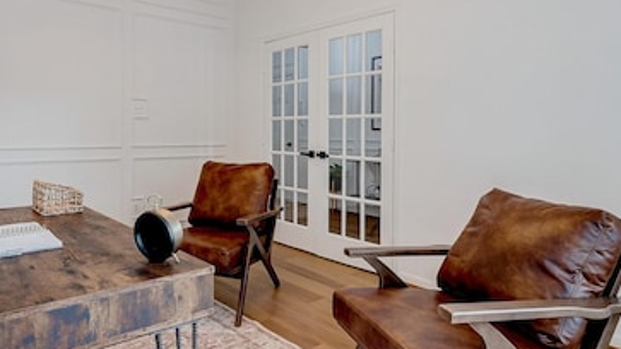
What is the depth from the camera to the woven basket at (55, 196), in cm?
212.1
